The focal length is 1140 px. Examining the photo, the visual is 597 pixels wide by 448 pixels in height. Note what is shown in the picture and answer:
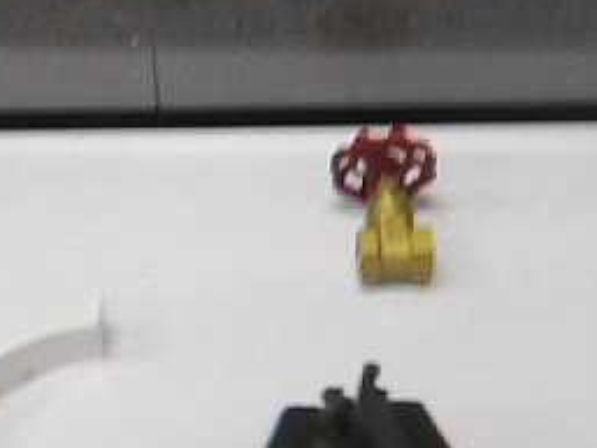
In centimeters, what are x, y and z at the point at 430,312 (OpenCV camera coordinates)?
(5.9, 4.0, 50.9)

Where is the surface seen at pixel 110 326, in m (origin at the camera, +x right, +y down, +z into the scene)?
(-0.082, 0.045, 0.504)

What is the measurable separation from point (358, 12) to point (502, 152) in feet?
0.353

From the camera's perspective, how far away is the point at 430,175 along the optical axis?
554 mm

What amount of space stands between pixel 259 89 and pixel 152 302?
0.153 meters

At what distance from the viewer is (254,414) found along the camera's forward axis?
46.4cm

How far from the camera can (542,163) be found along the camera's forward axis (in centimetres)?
59.6

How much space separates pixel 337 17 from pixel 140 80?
0.363 feet

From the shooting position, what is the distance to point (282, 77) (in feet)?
1.991

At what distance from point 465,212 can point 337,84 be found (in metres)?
0.104

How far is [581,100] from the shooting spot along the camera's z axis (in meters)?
0.623

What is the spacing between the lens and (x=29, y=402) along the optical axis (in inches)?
18.50

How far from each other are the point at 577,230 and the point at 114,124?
25.4 centimetres

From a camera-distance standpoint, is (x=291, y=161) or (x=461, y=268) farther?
(x=291, y=161)

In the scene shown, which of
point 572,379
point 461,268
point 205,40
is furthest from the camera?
point 205,40

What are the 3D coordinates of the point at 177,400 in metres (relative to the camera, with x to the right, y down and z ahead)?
(-0.049, 0.072, 0.470)

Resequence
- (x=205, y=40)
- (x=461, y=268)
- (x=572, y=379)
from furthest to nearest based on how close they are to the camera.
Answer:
(x=205, y=40)
(x=461, y=268)
(x=572, y=379)

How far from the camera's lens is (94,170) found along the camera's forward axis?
0.591 m

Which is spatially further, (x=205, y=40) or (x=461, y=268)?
(x=205, y=40)

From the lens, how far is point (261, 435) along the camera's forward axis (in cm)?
45.5

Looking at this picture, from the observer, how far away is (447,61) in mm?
602

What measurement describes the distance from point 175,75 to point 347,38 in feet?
0.305
